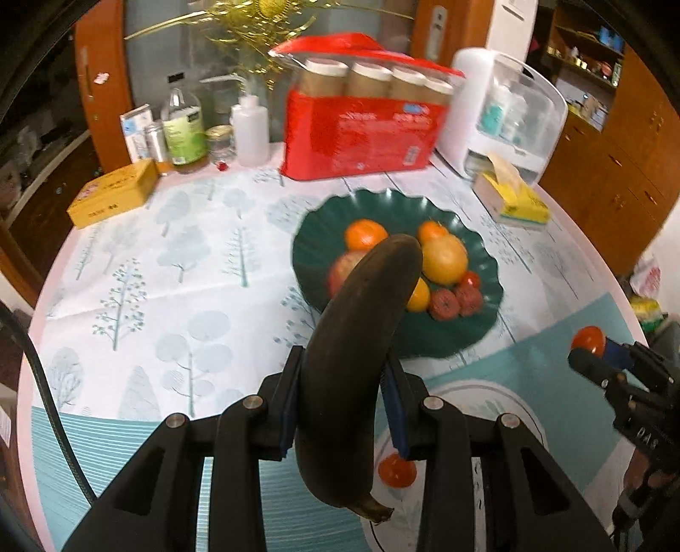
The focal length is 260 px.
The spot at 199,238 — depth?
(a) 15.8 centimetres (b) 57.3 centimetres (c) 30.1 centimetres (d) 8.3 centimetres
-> (c) 30.1 centimetres
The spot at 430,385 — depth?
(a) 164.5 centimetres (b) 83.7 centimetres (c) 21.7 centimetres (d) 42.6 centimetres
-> (c) 21.7 centimetres
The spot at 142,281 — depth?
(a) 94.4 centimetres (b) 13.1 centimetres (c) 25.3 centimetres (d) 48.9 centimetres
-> (c) 25.3 centimetres
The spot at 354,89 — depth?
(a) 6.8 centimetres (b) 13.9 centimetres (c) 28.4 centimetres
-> (c) 28.4 centimetres
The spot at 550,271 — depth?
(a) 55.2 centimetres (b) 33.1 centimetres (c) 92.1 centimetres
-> (b) 33.1 centimetres
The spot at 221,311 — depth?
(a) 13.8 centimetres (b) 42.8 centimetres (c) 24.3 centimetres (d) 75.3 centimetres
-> (c) 24.3 centimetres
